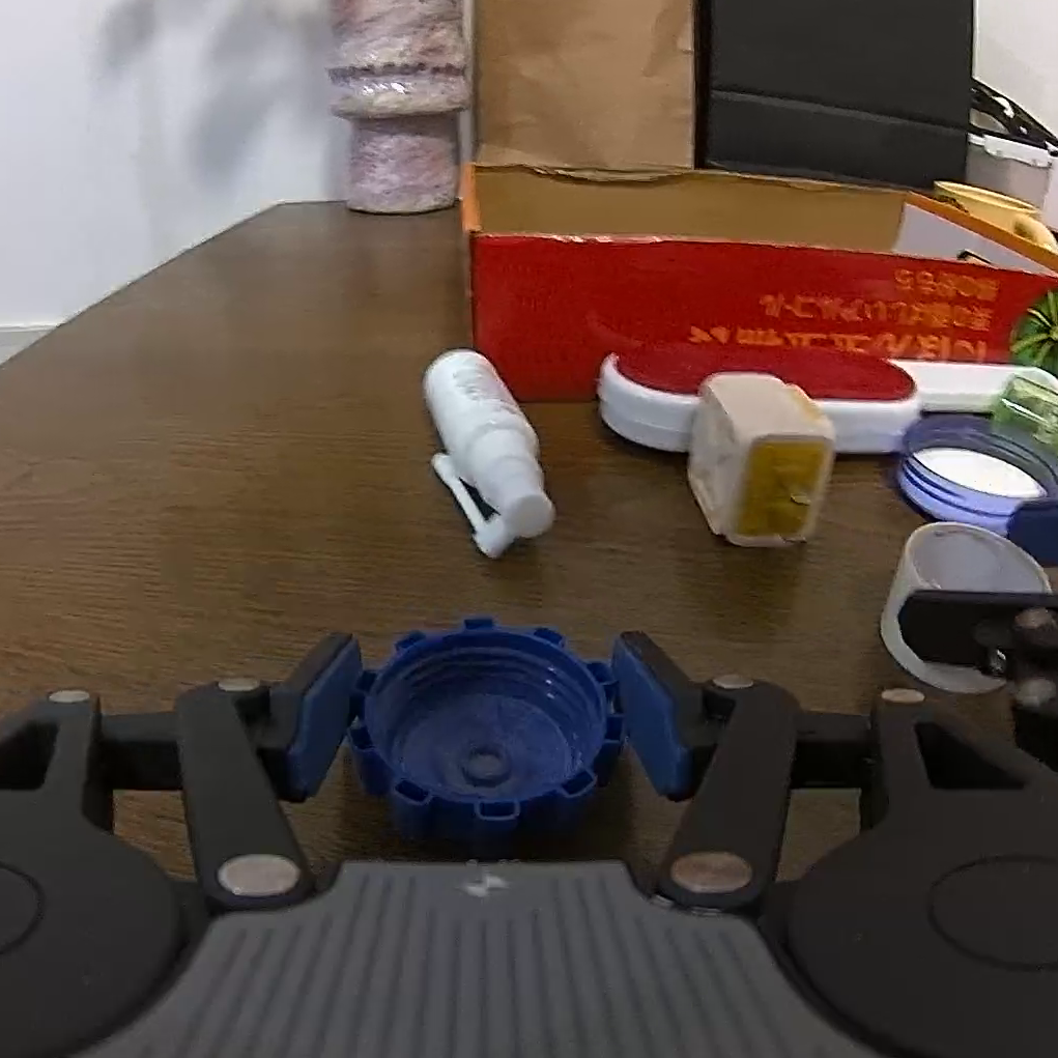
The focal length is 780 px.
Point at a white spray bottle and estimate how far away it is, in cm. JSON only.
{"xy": [486, 456], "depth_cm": 23.5}
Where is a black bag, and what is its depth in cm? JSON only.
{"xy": [834, 47], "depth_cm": 55.5}
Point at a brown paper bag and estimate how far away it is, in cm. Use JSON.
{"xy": [584, 58], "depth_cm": 63.5}
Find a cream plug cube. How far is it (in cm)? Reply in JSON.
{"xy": [759, 456], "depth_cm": 21.0}
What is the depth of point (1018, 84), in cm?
61.8
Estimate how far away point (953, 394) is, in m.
0.289
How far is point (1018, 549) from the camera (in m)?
0.175
